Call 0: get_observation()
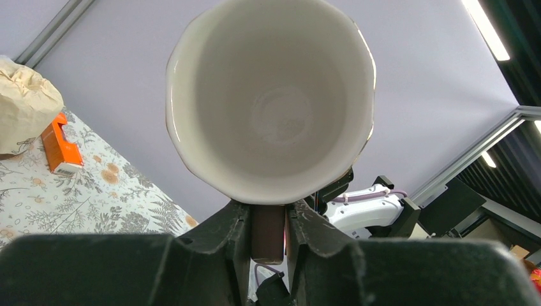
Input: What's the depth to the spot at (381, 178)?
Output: That's 54.6 centimeters.
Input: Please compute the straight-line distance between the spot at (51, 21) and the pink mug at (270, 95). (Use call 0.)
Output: About 80.9 centimeters apart.
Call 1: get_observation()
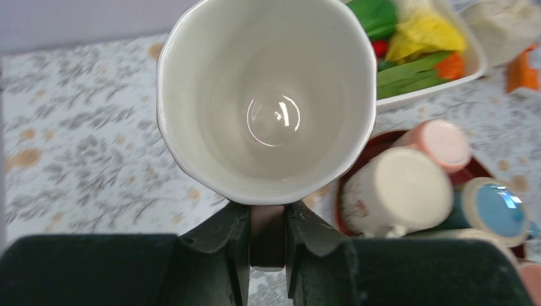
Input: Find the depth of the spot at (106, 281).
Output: 3.0 centimeters from the camera.
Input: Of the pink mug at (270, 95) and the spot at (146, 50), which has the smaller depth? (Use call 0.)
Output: The pink mug at (270, 95) is the nearer one.
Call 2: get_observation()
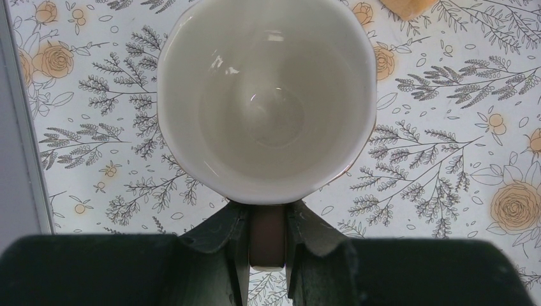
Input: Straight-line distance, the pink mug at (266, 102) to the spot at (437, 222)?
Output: approx 18.2 centimeters
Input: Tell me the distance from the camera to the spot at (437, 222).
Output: Close to 21.9 centimeters.
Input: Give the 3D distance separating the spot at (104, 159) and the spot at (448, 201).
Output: 28.1 centimeters
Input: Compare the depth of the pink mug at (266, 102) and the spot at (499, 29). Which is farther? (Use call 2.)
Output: The spot at (499, 29) is further.
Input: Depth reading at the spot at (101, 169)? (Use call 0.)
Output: 60.2 centimeters from the camera.
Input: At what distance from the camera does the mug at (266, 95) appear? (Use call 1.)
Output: About 13.6 centimeters from the camera.
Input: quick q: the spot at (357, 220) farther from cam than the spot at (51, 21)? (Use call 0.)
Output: No
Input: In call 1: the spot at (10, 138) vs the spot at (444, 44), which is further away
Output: That's the spot at (444, 44).
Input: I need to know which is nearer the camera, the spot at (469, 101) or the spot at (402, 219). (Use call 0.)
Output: The spot at (402, 219) is the nearer one.
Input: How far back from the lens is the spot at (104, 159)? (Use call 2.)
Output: About 22.5 centimeters from the camera.
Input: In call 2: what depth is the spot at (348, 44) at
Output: Close to 10.3 centimeters.
